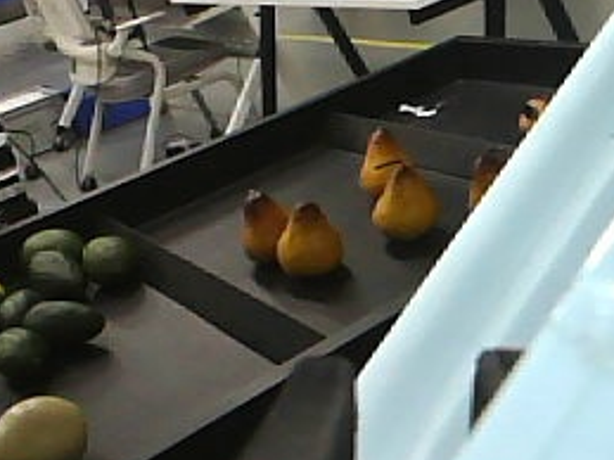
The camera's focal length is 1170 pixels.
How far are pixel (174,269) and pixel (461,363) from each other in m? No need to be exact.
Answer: 1.2 meters.
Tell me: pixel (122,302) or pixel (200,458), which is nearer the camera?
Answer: Pixel (200,458).
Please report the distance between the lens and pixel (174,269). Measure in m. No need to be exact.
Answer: 1.4 meters.
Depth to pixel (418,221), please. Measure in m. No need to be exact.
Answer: 1.4 meters.
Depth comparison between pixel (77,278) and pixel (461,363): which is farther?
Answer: Pixel (77,278).
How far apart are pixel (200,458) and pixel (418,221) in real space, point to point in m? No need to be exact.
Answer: 0.5 meters.
